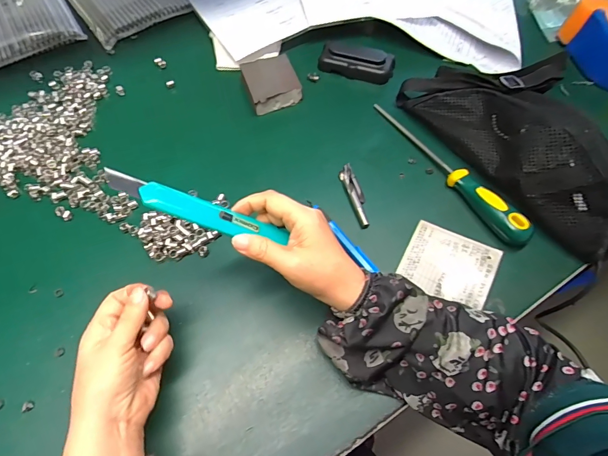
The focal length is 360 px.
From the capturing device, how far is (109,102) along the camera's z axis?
50.3 centimetres

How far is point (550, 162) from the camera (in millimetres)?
390

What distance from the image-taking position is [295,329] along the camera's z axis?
1.187 feet

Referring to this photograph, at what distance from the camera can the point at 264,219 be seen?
0.32 m

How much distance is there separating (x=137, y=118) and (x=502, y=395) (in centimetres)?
52.6

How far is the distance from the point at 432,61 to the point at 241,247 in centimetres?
43.3

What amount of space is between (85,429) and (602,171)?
51.0cm

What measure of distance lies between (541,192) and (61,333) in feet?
1.72

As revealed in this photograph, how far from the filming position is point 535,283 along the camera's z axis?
38.7cm

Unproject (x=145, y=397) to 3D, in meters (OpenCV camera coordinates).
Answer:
(-0.125, 0.133, 0.277)

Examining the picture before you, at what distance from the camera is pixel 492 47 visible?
54.4cm

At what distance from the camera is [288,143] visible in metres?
0.49

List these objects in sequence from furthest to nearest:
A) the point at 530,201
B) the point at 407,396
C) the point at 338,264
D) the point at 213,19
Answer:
the point at 213,19
the point at 530,201
the point at 407,396
the point at 338,264

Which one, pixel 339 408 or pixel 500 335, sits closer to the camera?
pixel 500 335

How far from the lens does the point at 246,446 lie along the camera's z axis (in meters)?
0.31

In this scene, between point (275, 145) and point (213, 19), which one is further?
point (213, 19)

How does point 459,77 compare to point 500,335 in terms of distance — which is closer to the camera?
point 500,335

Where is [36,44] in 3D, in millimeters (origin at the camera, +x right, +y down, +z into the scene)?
(-420, -288, 546)

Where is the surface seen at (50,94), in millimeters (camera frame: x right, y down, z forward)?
(-365, -192, 502)

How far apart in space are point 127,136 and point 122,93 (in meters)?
0.08

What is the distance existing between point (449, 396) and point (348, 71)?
1.431 ft

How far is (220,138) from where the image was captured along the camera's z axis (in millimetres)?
478

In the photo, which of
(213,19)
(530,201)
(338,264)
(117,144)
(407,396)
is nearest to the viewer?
(338,264)
